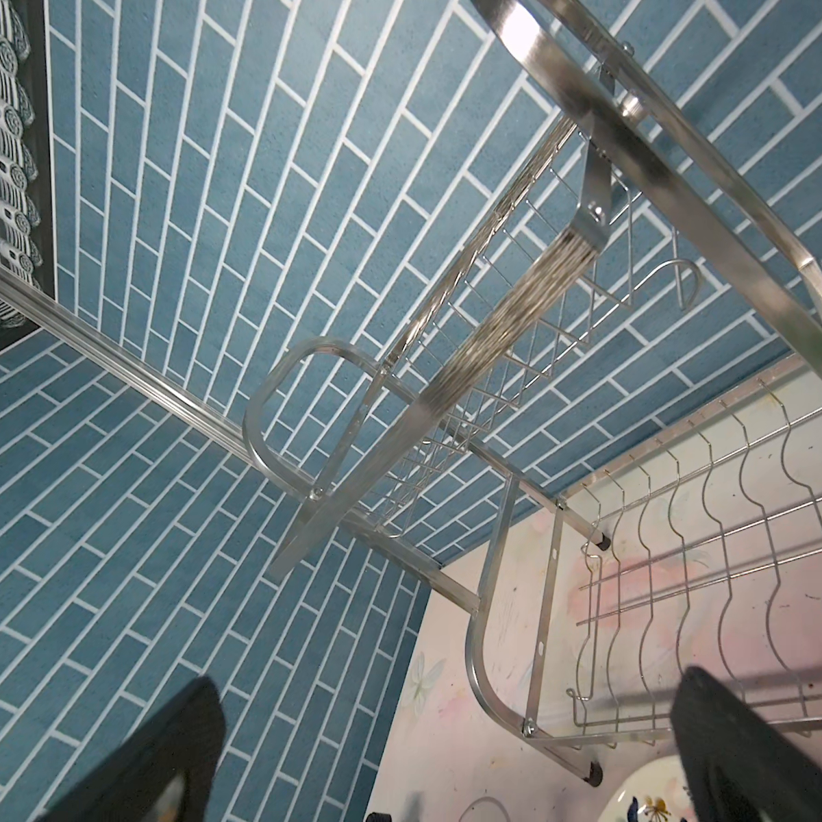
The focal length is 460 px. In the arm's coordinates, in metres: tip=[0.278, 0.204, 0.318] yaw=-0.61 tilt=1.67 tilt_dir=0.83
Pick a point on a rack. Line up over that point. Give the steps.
Rack: pixel (573, 249)
Where the gripper would land: right of the image
Gap right in the image ≈ 0.088 m (as if seen from straight overhead; perspective puts the point's pixel left of the landing spot)
Gap up in the image ≈ 0.056 m
Image right, in the arm's axes = (cos(yaw), sin(yaw)) = (cos(-0.61), sin(-0.61)) = (0.820, -0.573)
Image up, in the arm's axes = (-sin(yaw), cos(yaw)) = (0.573, 0.820)
Move = gap right × image right + gap up × image up = 0.088 × (0.820, -0.573) + 0.056 × (0.573, 0.820) = (0.104, -0.005) m
Goal = tip + move = (0.278, 0.204) + (0.104, -0.005) = (0.382, 0.199) m
Distance to move = √(0.104² + (-0.005)²) = 0.104 m
Lined up to begin with (within 0.02 m)? 0.104 ≥ 0.02, so no
